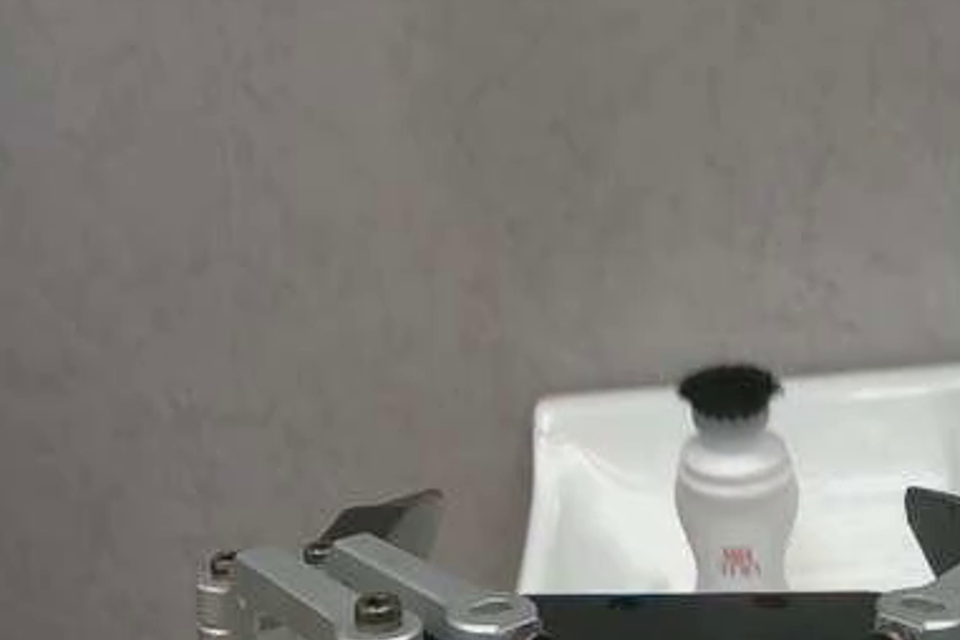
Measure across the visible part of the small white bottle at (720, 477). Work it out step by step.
Physical span ~ 4.0 cm
Endpoints: (676, 477), (794, 477)
Span in the image = 794 - 676 = 118 px
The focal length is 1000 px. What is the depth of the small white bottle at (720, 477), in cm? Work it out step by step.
Depth = focal length * physical span / span in the image = 1000 * 4.0 / 118 = 33.9 cm
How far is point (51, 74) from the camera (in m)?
0.501
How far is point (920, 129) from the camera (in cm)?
50.7
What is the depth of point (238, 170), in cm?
51.5
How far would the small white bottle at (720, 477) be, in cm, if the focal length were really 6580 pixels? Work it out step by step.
Depth = focal length * physical span / span in the image = 6580 * 4.0 / 118 = 223.1 cm
